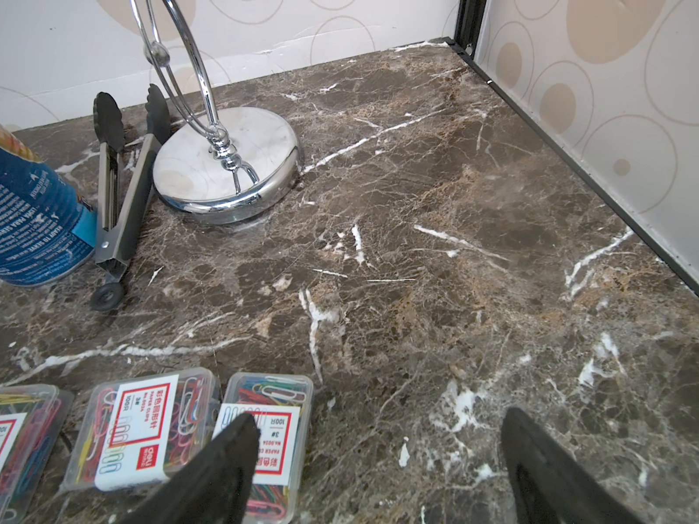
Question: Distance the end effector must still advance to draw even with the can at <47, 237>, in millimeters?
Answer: around 146 millimeters

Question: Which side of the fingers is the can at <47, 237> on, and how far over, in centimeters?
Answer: 26.0 centimeters to the left

